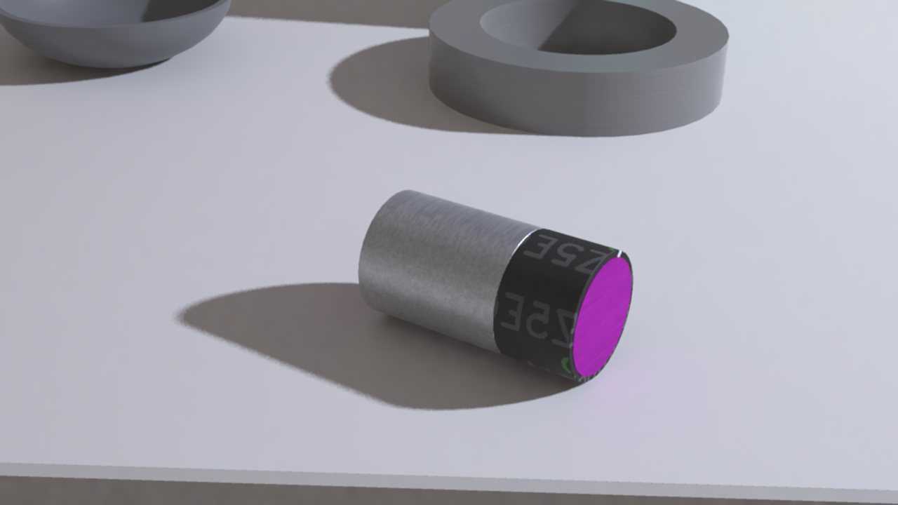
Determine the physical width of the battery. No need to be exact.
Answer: 3 centimeters
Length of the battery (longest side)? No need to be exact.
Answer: 7 centimeters
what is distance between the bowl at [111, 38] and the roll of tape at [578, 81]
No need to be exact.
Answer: 18 centimeters
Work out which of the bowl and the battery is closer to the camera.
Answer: The battery
